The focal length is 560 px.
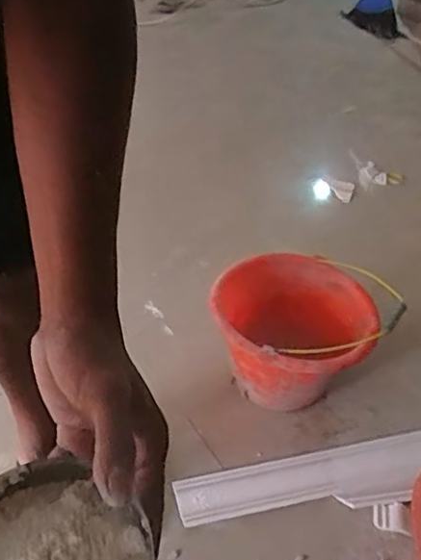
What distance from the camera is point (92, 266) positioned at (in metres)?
0.360

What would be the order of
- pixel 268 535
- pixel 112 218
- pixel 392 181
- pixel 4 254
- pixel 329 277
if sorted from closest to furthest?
pixel 112 218 → pixel 4 254 → pixel 268 535 → pixel 329 277 → pixel 392 181

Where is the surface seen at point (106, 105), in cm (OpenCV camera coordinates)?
(-7.0, -11.8, 37.9)

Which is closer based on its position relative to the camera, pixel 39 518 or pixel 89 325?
pixel 39 518

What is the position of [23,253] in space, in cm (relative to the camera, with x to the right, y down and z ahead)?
(-20.4, -2.9, 62.0)

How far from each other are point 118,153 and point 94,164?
0.062 feet

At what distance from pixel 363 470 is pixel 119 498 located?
31.04 inches

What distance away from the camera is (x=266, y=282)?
1.142 m

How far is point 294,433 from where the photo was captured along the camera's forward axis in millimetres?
1017

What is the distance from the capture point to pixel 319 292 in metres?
1.095

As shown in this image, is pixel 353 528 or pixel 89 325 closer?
pixel 89 325

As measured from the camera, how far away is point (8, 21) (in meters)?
0.357

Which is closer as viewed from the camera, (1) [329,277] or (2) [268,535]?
(2) [268,535]

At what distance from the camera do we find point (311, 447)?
0.993 meters

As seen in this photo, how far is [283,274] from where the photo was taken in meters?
1.137

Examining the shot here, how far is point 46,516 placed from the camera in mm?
287

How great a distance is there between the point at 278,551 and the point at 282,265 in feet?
1.739

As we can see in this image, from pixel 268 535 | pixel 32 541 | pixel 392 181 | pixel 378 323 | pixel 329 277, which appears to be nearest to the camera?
pixel 32 541

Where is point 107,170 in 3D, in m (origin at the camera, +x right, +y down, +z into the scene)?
(-0.068, -0.072, 0.374)

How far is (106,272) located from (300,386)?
0.763 m

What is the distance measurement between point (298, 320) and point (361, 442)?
9.86 inches

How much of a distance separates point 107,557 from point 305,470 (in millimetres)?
743

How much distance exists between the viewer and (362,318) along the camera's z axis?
1024 millimetres
